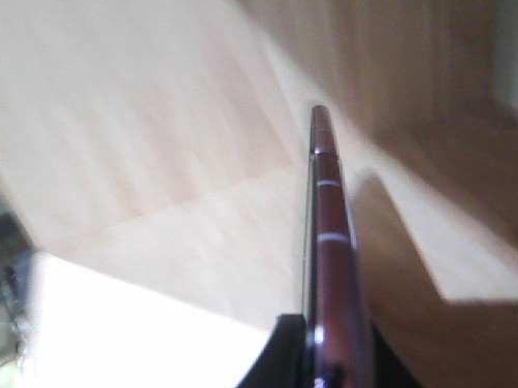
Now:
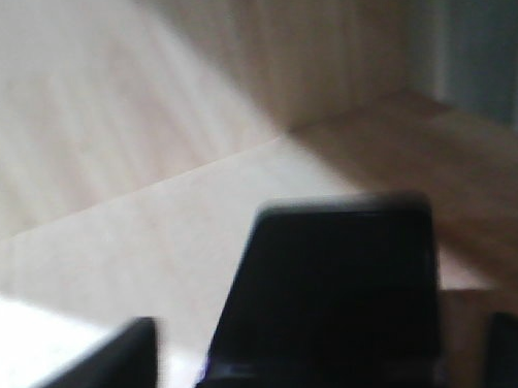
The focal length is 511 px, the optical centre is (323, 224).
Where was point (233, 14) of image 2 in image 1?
[332, 26]
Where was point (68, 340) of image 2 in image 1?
[182, 321]
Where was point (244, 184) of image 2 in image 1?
hidden
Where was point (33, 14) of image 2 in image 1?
[158, 24]
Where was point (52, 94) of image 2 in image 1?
[167, 96]
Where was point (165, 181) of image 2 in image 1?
[256, 179]
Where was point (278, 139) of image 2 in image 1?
[361, 144]
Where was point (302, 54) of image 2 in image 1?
[392, 63]
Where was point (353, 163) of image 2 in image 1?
[437, 171]
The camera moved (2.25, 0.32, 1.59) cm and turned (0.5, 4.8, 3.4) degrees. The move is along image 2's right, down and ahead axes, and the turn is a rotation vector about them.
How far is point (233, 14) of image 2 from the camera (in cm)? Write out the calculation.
In image 1: (332, 26)
Lens distortion: small
With the camera's turn undone = (332, 26) rotated by (-0.5, -4.8, -3.4) degrees = (278, 32)
Parallax in x = 278 - 233 = 45 px
Pixels from centre = 278 - 323 = -45 px
Depth = (focal length * move right - pixels from centre * move ahead) / parallax = (511 * 2.25 - (-45) * 1.59) / 45 = (1149.75 - (-71.55)) / 45 = 1221.3 / 45 = 27.1 cm
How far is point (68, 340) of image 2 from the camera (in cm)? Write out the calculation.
In image 1: (182, 321)
Lens distortion: small
With the camera's turn undone = (182, 321) rotated by (-0.5, -4.8, -3.4) degrees = (141, 338)
Parallax in x = 141 - 68 = 73 px
Pixels from centre = 141 - 323 = -182 px
Depth = (focal length * move right - pixels from centre * move ahead) / parallax = (511 * 2.25 - (-182) * 1.59) / 73 = (1149.75 - (-289.38)) / 73 = 1439.13 / 73 = 19.7 cm
